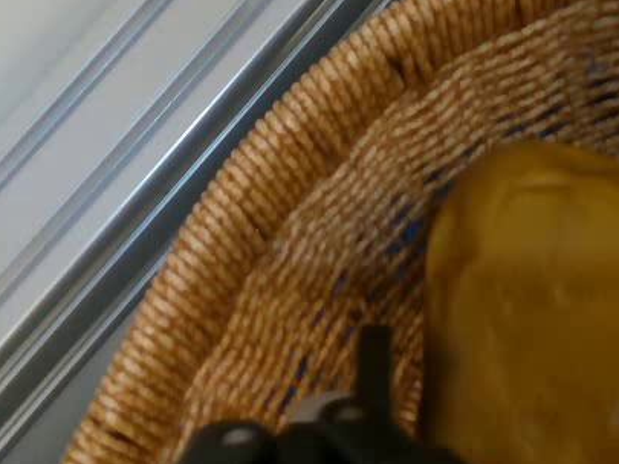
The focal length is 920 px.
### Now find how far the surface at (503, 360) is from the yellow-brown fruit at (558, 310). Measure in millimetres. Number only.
15

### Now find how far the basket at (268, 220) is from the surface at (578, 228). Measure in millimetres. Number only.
65

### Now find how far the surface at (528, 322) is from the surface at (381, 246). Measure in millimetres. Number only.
55

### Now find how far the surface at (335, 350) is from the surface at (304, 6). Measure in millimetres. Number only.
141

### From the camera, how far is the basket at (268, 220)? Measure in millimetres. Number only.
200

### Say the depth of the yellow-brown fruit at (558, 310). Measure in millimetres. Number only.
182

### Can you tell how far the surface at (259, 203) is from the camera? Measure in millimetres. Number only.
196

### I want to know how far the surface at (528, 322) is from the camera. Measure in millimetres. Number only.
182

